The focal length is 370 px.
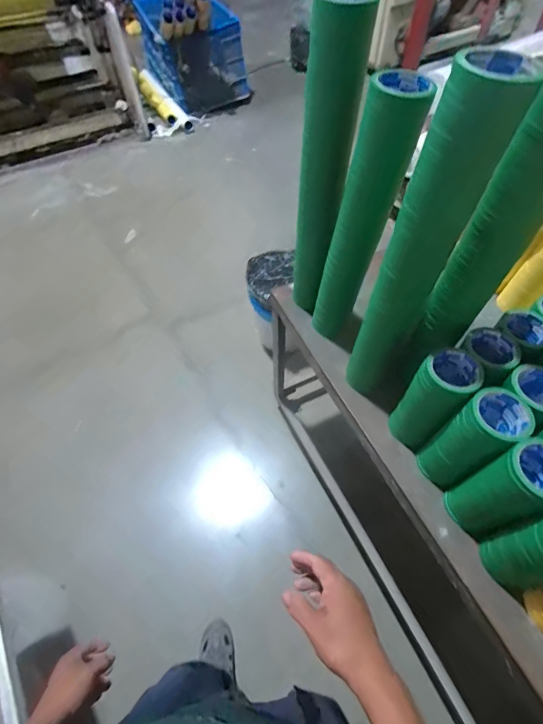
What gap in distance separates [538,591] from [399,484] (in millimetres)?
277

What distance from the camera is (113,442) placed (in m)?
1.677

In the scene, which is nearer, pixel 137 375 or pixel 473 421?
pixel 473 421

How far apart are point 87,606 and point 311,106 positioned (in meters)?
1.573

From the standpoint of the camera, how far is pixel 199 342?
6.105ft

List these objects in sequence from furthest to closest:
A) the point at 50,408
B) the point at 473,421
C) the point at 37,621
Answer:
the point at 50,408, the point at 37,621, the point at 473,421

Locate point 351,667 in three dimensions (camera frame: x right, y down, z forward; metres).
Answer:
(0.078, 0.298, 0.358)

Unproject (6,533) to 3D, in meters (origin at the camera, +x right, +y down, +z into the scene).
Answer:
(-1.017, 0.656, 1.406)

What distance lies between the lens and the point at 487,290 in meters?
0.630

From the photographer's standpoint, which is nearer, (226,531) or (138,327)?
(226,531)

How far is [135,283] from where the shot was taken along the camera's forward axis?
204.3cm

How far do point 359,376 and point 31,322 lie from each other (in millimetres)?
1682

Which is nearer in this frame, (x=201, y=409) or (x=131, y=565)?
(x=131, y=565)

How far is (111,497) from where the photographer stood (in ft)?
5.024

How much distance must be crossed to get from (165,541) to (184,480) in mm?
244

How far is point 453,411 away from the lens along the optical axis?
2.146 ft

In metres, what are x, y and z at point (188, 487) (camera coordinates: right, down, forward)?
(-0.347, 0.522, 1.528)

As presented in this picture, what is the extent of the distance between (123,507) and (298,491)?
28.39 inches

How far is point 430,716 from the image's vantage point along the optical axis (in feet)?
3.591

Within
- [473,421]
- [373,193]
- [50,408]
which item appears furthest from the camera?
[50,408]

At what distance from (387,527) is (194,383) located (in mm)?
1056

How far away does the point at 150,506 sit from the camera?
4.877ft

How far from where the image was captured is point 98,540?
1.412 meters
